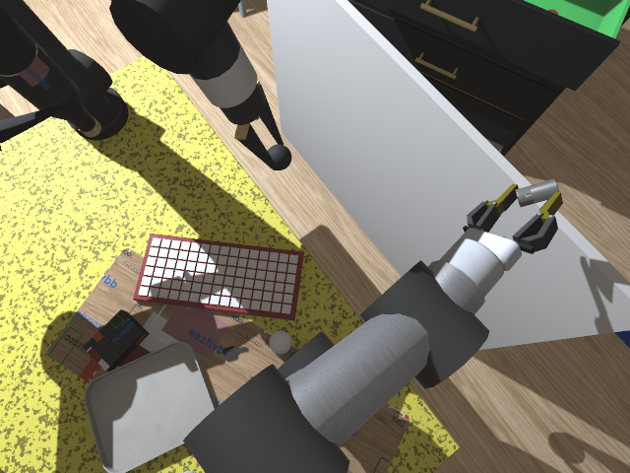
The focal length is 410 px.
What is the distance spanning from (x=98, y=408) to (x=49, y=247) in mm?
322

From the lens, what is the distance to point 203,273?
772 mm

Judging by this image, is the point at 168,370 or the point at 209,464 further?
the point at 168,370

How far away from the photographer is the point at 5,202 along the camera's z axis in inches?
32.52

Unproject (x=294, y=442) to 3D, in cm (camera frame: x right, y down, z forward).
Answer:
(-1.7, 17.6, 35.0)

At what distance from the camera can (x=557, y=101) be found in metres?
1.71

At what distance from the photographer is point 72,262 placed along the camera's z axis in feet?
2.59

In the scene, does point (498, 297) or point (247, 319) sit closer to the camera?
point (247, 319)

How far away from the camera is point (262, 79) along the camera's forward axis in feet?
5.63

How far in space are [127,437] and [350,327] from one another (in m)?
0.42

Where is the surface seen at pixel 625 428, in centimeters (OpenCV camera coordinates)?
(99.5, 61.4, 131.6)

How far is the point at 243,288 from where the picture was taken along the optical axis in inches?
30.09

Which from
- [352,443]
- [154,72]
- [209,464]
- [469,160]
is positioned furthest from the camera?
[154,72]

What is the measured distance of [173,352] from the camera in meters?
0.74

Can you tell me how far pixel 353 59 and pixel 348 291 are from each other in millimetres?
802

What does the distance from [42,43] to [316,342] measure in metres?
0.66

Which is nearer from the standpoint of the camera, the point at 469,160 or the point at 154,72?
the point at 469,160

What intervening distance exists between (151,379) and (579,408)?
133.4 cm

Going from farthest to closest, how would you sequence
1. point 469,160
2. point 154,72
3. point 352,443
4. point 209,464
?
point 154,72 → point 469,160 → point 352,443 → point 209,464

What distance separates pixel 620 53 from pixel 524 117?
3.098ft

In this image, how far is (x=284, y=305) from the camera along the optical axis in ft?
2.47

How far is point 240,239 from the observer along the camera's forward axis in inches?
31.84

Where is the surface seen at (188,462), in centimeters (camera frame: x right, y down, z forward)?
(-21.1, 37.7, 68.5)
